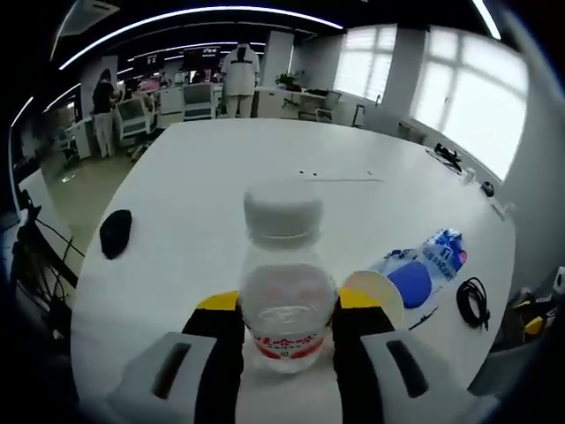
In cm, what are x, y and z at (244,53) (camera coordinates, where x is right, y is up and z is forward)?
(-56.2, 202.8, 172.3)

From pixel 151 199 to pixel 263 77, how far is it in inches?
217.80

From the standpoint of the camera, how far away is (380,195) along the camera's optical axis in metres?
0.44

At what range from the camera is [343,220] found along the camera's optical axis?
0.34m

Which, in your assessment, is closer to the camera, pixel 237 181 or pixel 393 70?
pixel 237 181

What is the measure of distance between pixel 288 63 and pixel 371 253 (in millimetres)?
6021

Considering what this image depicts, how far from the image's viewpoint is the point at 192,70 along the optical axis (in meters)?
1.96

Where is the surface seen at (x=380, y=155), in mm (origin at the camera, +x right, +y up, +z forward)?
(391, 231, 697)

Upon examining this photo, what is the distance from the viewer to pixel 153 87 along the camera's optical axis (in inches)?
74.67

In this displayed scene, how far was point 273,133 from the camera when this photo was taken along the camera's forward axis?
0.68 meters

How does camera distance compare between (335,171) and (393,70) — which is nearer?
(335,171)

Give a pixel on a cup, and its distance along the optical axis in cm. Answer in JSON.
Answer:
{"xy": [375, 292], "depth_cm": 15.8}

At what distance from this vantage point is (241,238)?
279 millimetres

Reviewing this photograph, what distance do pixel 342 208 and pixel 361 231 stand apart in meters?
0.07

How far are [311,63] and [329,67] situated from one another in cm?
104.5

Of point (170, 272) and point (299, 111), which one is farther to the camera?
point (299, 111)

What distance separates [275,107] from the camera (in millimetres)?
2806

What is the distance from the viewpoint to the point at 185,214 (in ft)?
0.97

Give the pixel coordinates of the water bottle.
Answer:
(282,282)
